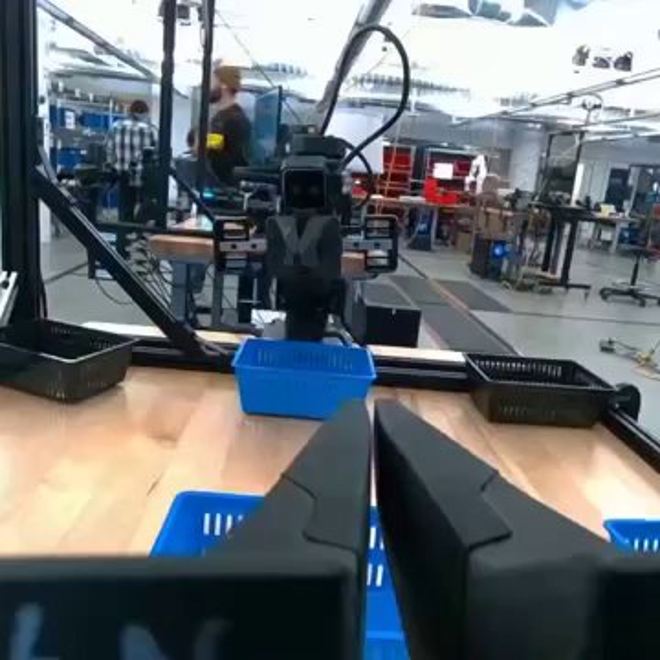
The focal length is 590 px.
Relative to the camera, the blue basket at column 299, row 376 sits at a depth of 63.4 centimetres.
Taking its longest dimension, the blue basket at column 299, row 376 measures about 14.2 centimetres.
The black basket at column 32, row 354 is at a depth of 62.0 centimetres.
